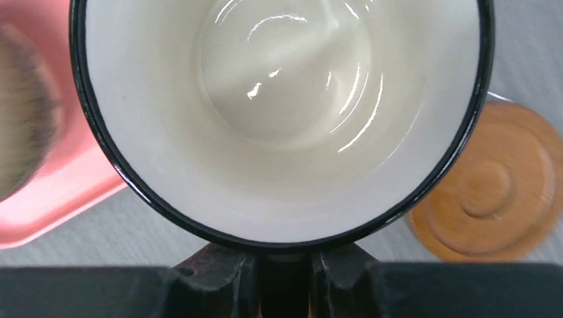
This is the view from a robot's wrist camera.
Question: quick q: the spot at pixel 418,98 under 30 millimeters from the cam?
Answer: no

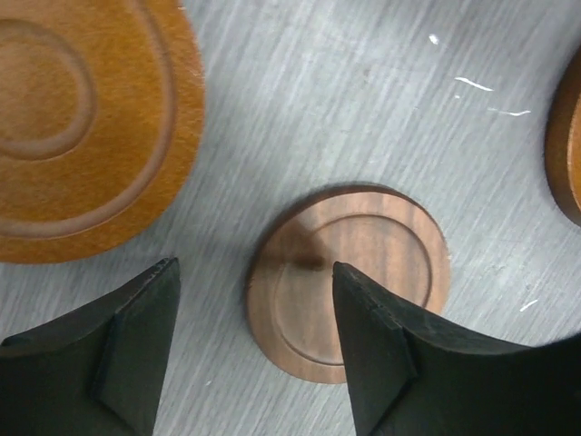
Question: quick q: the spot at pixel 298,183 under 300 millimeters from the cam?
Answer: yes

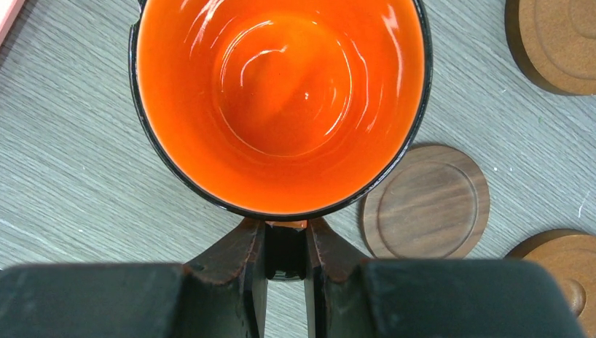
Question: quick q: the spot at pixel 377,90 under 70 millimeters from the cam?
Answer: no

